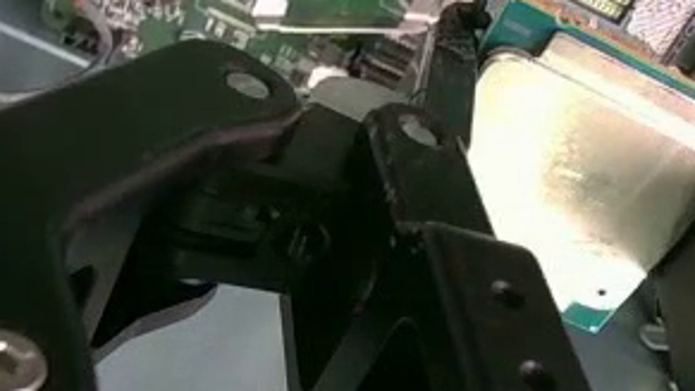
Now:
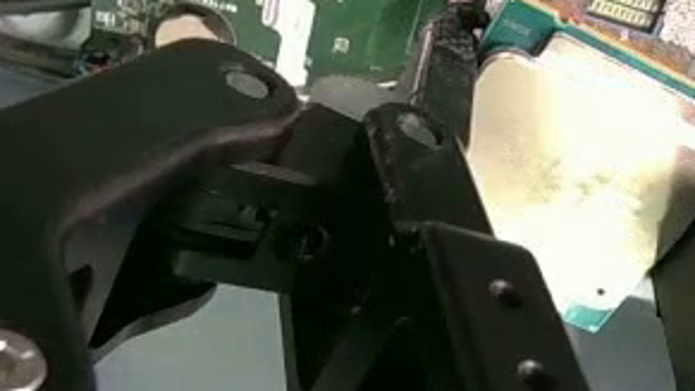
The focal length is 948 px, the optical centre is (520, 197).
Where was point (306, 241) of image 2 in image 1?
on the gripper
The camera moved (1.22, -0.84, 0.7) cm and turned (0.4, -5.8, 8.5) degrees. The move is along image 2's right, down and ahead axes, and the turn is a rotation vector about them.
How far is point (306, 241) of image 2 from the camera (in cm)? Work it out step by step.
Match in image 1: it moves with the camera, so can't triangulate
Depth by eye ≈ 11.2 cm
